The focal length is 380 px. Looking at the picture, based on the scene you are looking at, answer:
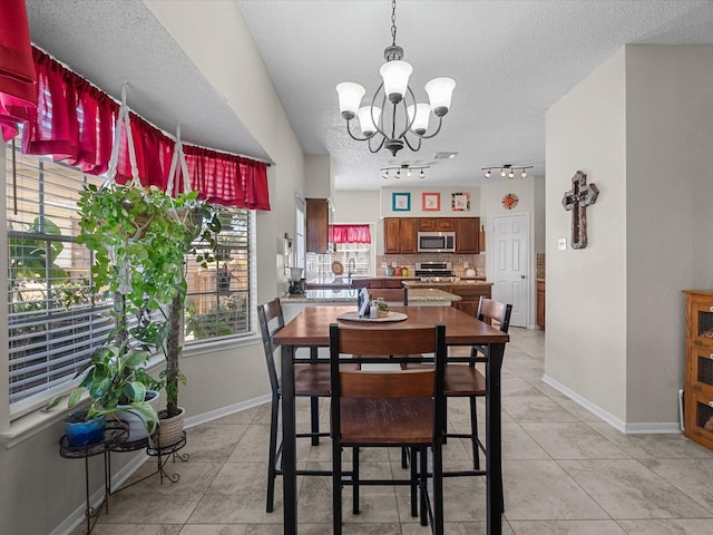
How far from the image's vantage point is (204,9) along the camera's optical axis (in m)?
1.85

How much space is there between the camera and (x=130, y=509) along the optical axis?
183 cm

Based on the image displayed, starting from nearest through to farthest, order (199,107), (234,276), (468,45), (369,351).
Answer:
(369,351) < (199,107) < (468,45) < (234,276)

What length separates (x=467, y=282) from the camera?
6.18 metres

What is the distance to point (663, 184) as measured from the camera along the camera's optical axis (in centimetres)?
263

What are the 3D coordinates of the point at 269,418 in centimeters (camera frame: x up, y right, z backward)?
(-116, -67, -292)

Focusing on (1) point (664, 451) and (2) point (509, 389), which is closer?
(1) point (664, 451)

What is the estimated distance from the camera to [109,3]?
136 cm

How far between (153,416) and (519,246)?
6512 mm

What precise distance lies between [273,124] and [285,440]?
2.68 metres

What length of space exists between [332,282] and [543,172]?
4.03 metres

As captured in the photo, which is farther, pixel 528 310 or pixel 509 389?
pixel 528 310

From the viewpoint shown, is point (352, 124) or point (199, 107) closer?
point (199, 107)

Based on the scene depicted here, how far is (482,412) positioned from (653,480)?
111 centimetres

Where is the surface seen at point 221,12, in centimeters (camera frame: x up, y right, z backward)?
(137, -73, -204)

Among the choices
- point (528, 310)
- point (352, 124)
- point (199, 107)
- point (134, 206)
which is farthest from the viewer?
point (528, 310)

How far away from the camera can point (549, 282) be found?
3.70 m

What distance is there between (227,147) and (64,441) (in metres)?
2.18

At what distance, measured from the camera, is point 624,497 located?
1.91m

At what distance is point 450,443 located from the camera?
8.24 feet

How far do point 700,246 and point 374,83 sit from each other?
270 centimetres

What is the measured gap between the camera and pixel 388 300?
2996mm

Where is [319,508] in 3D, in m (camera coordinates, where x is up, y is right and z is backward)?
(-1.16, -0.18, -1.82)
